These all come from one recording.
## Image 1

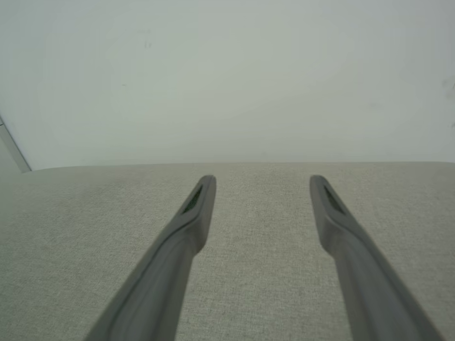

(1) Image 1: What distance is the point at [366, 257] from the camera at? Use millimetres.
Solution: About 65 millimeters.
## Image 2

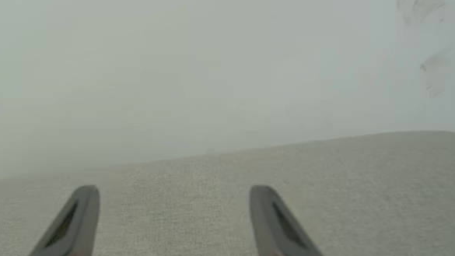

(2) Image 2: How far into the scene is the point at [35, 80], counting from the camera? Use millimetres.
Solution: Depth: 585 millimeters.
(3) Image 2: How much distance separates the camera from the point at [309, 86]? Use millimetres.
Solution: Looks like 626 millimeters.
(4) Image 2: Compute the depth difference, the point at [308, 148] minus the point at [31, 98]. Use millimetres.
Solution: Roughly -120 millimeters.
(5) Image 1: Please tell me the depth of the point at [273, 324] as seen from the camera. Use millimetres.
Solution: The camera is 192 millimeters from the point at [273, 324].
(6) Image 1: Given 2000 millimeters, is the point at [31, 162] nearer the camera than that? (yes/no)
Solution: yes
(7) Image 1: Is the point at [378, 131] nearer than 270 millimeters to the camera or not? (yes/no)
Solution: no
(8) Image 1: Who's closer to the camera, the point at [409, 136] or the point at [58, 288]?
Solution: The point at [58, 288] is nearer.
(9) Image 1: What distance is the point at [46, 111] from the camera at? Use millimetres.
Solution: Roughly 816 millimeters from the viewpoint.
